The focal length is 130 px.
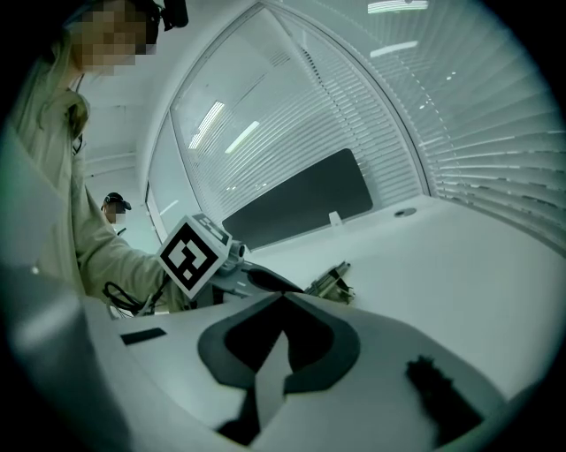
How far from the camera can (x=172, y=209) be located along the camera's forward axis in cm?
122.7

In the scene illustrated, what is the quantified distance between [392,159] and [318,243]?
431mm

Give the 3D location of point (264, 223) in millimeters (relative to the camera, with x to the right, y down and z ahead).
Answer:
(-96, -4, 678)

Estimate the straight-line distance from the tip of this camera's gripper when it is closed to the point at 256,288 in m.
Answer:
0.051

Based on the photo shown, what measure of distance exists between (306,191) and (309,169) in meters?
0.085

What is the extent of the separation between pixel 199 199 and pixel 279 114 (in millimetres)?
828

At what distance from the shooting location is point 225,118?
641mm

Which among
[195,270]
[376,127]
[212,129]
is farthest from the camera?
[212,129]

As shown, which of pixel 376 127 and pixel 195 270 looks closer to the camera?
pixel 195 270

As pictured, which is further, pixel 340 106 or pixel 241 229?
pixel 241 229

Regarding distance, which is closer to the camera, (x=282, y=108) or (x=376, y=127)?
(x=376, y=127)

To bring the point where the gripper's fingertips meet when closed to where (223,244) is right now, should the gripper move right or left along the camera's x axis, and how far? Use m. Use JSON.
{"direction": "left", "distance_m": 0.057}

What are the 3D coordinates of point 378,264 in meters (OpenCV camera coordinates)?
(0.165, 0.070, 0.200)

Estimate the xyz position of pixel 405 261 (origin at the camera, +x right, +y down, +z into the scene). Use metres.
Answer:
(0.193, 0.059, 0.165)

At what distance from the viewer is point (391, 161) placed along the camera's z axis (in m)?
0.401

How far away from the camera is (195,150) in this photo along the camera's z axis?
0.823m

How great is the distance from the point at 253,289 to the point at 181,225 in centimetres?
10.2

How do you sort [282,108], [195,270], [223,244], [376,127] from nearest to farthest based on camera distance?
[195,270]
[223,244]
[376,127]
[282,108]

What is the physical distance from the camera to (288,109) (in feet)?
1.638

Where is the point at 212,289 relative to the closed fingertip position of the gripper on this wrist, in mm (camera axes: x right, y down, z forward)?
(-62, 10, 8)

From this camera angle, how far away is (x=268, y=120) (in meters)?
0.550

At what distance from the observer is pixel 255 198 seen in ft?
2.309

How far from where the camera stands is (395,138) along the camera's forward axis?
36.3cm

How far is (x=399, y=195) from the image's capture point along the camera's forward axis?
16.46 inches

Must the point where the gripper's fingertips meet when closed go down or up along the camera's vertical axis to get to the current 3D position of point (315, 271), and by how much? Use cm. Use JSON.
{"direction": "down", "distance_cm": 5.2}

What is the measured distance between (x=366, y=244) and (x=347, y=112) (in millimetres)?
518

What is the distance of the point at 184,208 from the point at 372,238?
4.649ft
